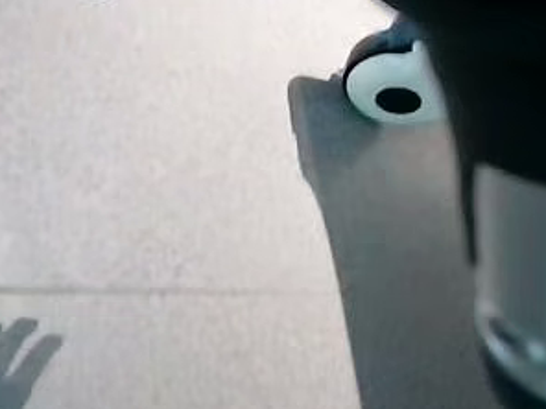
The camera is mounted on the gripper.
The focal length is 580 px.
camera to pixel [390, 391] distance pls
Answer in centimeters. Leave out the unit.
57.6

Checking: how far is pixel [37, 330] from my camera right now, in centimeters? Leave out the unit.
40.3

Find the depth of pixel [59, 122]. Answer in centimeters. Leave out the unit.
46.3

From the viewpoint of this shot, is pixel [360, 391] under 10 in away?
nope

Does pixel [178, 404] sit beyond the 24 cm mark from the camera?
yep

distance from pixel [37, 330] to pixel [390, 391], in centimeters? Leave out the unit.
33.4

